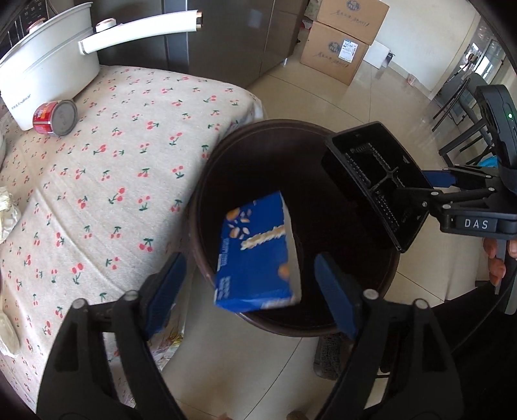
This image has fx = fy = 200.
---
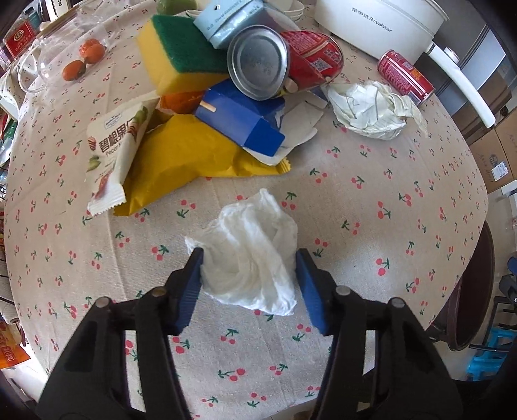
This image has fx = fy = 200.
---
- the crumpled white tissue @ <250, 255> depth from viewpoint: 11 cm
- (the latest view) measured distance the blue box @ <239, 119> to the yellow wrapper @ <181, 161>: 4 cm
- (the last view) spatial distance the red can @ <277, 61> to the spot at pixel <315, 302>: 12 cm
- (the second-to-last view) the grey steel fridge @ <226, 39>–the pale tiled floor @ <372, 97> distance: 97 cm
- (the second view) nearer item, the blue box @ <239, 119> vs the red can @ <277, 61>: The red can
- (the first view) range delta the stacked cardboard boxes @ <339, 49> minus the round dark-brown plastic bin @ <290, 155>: 44 cm
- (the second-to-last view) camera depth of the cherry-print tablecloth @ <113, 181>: 15 cm
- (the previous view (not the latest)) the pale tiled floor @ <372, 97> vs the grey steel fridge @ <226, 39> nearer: The grey steel fridge
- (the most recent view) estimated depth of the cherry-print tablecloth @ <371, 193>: 13 cm
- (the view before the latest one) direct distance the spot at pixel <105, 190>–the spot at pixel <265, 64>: 79 cm
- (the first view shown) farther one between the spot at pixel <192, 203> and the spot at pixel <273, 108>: The spot at pixel <273, 108>
